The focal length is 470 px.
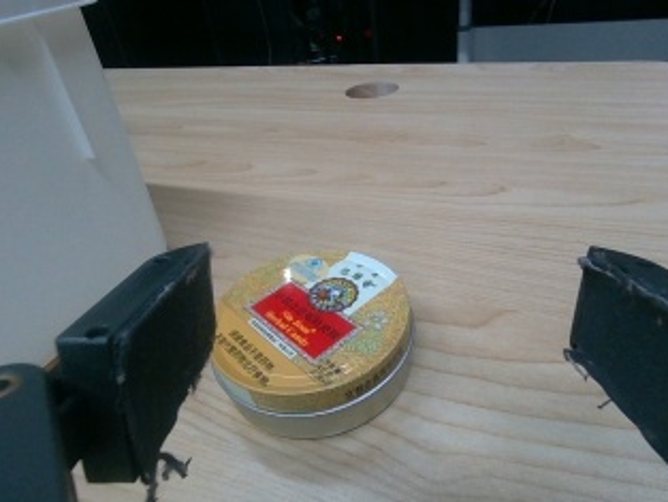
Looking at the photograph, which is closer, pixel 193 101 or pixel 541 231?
pixel 541 231

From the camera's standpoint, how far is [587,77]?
0.386 meters

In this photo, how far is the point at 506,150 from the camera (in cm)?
29.4

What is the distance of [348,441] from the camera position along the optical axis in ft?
0.477

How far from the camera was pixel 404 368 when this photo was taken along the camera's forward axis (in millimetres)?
154

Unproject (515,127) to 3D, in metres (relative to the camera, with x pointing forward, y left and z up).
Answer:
(0.323, -0.128, 0.087)

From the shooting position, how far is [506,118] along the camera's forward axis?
336mm

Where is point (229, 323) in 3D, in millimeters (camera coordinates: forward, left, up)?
(161, 36, -25)

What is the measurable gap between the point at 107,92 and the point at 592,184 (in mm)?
241

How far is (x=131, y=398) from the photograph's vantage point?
0.215ft

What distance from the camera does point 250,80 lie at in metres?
0.518

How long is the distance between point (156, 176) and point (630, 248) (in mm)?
296

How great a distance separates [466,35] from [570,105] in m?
1.031

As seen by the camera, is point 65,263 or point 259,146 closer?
point 65,263

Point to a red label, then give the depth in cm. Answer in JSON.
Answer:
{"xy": [314, 338], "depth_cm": 15.1}

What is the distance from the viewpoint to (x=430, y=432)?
14.4cm

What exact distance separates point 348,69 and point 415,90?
11.4cm

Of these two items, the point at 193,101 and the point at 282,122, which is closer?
the point at 282,122
